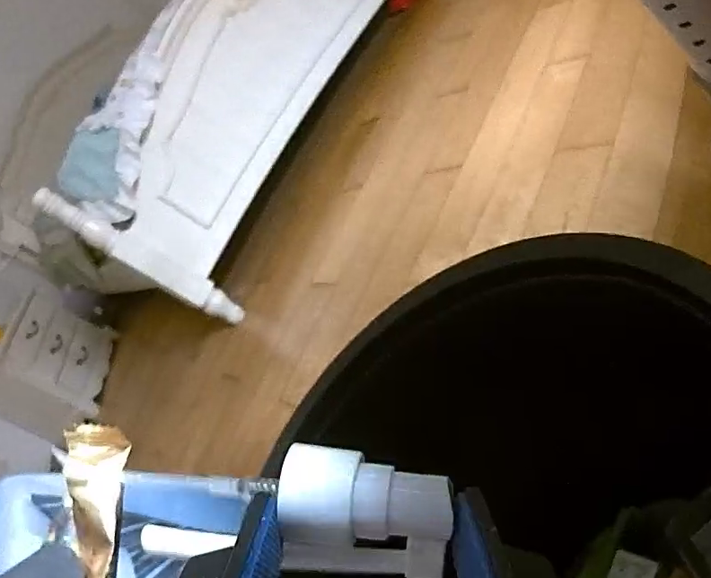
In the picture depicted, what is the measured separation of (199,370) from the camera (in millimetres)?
1720

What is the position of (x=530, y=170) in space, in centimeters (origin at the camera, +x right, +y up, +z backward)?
(33.2, 23.5, -102.6)

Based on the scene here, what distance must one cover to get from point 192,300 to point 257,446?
0.530m

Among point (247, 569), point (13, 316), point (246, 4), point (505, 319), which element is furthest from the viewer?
point (13, 316)

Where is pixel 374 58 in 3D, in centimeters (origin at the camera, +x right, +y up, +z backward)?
(7.4, 92.4, -209.4)

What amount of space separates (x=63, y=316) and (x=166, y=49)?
1716 mm

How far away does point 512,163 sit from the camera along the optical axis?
3.539 ft

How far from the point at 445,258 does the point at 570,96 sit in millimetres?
442

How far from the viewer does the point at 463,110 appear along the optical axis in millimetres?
1343

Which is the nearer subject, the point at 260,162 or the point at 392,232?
the point at 392,232

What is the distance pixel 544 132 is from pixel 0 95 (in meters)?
3.374

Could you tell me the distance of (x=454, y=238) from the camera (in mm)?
1084

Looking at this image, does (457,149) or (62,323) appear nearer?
(457,149)

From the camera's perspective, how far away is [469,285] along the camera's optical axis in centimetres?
25.8

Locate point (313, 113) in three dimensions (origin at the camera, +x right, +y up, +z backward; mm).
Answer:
(-172, 738, -2252)

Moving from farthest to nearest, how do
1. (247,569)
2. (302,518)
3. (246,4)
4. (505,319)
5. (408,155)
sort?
(246,4) → (408,155) → (505,319) → (302,518) → (247,569)

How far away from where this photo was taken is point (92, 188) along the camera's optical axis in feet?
4.620

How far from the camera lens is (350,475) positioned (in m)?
0.124

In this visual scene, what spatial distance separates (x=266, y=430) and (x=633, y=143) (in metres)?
0.962

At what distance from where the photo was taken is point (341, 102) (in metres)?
2.077

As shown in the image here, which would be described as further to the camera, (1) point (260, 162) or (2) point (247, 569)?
(1) point (260, 162)

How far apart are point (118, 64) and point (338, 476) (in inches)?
153.67

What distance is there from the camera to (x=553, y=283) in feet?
0.753
